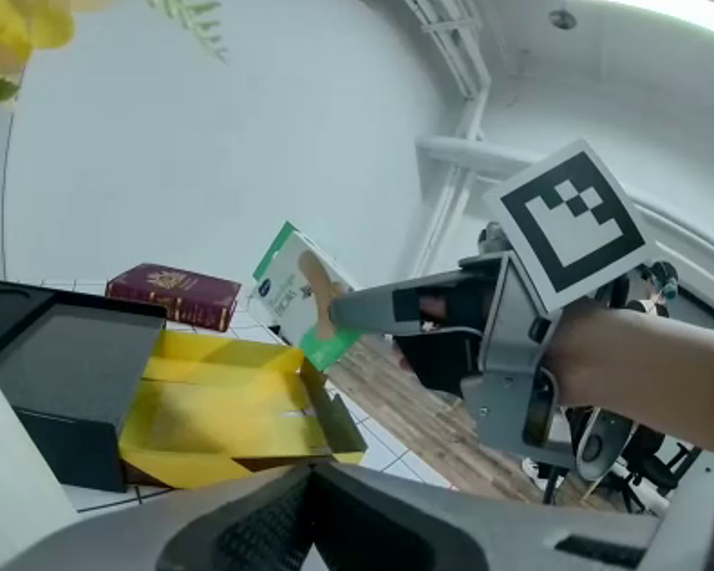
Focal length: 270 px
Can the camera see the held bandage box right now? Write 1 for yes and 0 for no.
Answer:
1
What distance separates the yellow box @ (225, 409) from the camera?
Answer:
0.258 meters.
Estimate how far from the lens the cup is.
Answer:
I can't tell, because I don't see any cup.
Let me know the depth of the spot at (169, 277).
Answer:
0.453 meters.
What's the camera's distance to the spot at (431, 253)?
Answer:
2.948 meters.
